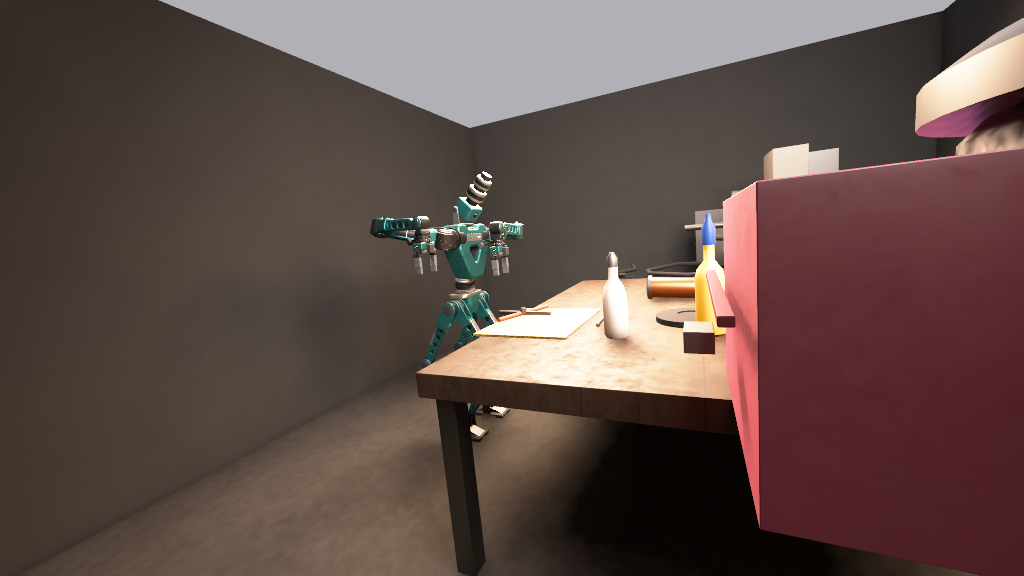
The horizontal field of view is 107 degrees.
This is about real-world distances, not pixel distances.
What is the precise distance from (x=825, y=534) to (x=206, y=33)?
3067mm

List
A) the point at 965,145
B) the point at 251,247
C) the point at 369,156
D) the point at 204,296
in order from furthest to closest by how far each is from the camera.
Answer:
1. the point at 369,156
2. the point at 251,247
3. the point at 204,296
4. the point at 965,145

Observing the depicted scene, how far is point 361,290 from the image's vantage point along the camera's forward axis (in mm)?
2960

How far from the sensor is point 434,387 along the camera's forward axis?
115.3cm

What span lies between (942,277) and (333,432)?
265.7cm

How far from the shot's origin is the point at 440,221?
3911 mm

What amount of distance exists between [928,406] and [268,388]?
2733mm

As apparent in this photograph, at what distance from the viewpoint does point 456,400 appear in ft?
3.691

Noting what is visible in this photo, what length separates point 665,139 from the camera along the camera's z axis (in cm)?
362.9

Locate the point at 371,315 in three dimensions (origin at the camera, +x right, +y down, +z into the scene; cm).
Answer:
(-112.2, 22.0, 304.4)

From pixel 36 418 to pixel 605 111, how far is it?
4291mm

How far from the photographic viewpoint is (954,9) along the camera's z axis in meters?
2.628

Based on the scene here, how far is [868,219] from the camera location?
0.380 metres

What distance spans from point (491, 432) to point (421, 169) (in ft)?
8.449

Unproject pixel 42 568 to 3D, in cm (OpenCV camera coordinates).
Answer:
(-180.4, 107.8, 146.4)

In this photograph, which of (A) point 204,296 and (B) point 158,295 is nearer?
(B) point 158,295

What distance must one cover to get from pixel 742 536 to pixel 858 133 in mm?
3356

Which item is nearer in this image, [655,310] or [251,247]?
[655,310]

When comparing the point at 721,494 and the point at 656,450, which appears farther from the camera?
the point at 656,450

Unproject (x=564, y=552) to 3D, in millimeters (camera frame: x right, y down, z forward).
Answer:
(180, 908, 1308)

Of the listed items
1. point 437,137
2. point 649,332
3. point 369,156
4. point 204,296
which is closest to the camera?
point 649,332

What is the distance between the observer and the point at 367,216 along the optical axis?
9.962 feet

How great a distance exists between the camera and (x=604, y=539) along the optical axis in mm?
1347
